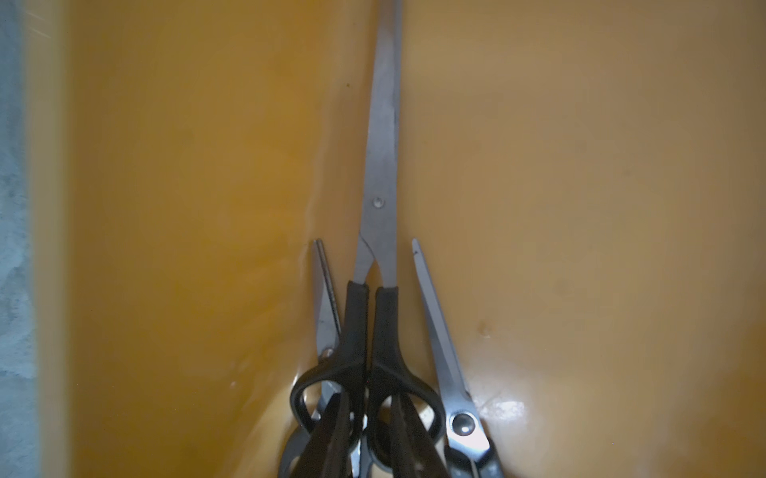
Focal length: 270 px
gripper advance to level with the long scissors at (379,198) (inches) ... 0.9
the long scissors at (379,198) vertical alignment error from the tool axis, hand camera (inches; use signs: + is down) ... -2.4
